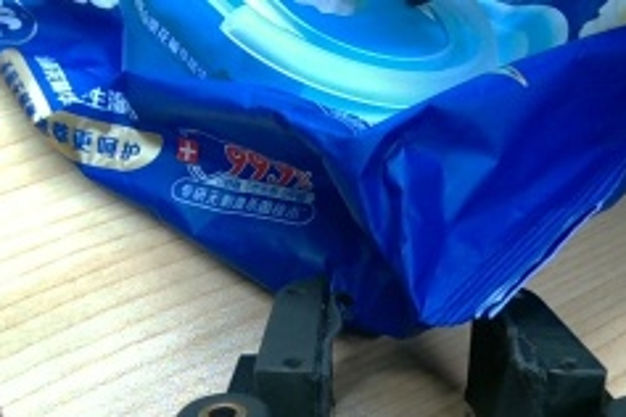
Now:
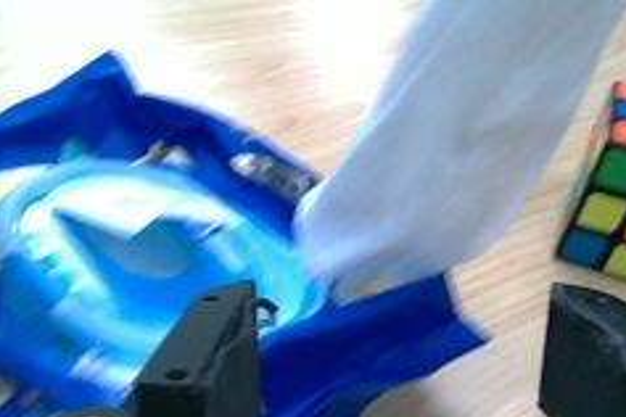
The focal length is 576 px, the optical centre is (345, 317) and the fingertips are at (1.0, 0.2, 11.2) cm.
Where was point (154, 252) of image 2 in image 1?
out of view
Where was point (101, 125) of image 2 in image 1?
out of view
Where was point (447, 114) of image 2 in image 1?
out of view
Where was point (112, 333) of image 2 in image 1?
[301, 55]
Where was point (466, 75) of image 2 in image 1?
out of view
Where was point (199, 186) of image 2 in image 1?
out of view
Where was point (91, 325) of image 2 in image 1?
[273, 44]
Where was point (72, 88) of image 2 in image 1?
out of view
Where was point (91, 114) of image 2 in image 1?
out of view
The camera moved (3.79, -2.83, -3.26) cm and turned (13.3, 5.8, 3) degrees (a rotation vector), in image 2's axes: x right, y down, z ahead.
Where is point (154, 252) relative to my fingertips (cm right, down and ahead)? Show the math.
In image 1: out of view, so can't triangulate
Depth by eye ~ 18.2 cm
Right of the camera = (x - centre x) * depth / focal length = (154 - 345) * 18.2 / 576 = -6.0 cm
Down from the camera = (y - centre y) * depth / focal length = (252 - 317) * 18.2 / 576 = -2.1 cm
From the fingertips = (right, down, depth) - fingertips = (-6.0, -2.1, 18.2) - (1.0, 0.2, 11.2) = (-7.0, -2.3, 7.0) cm
Would closing now pinch that exact spot? no
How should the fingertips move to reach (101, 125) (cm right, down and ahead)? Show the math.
In image 1: out of view, so can't triangulate
Depth by eye ~ 24.6 cm
Right of the camera = (x - centre x) * depth / focal length = (101 - 345) * 24.6 / 576 = -10.4 cm
Down from the camera = (y - centre y) * depth / focal length = (125 - 317) * 24.6 / 576 = -8.2 cm
From the fingertips = (right, down, depth) - fingertips = (-10.4, -8.2, 24.6) - (1.0, 0.2, 11.2) = (-11.4, -8.4, 13.4) cm
Would closing now pinch that exact spot? no
